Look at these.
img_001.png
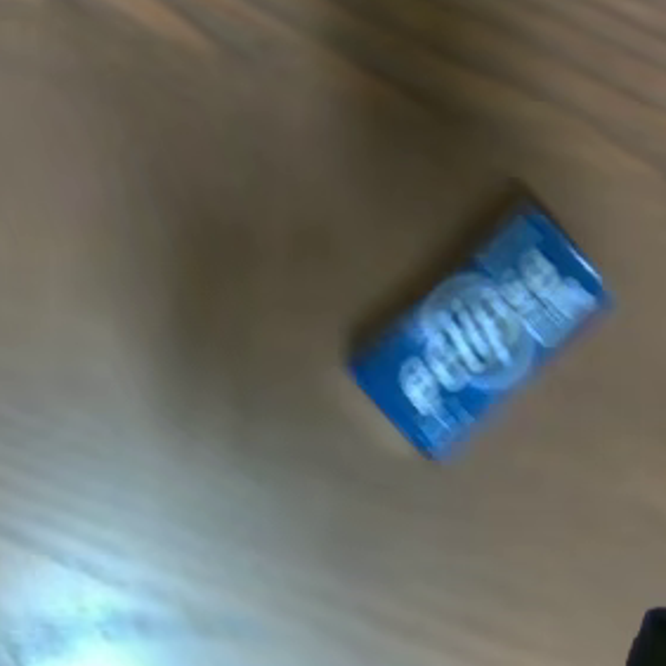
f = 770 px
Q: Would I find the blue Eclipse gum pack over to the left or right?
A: right
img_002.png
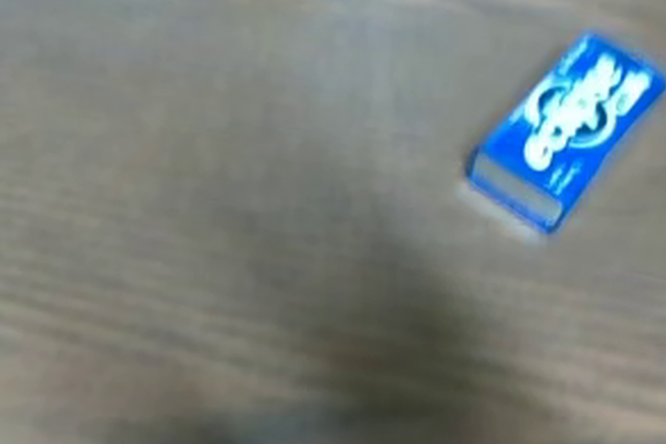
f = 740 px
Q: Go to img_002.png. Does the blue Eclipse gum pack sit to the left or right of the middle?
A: right
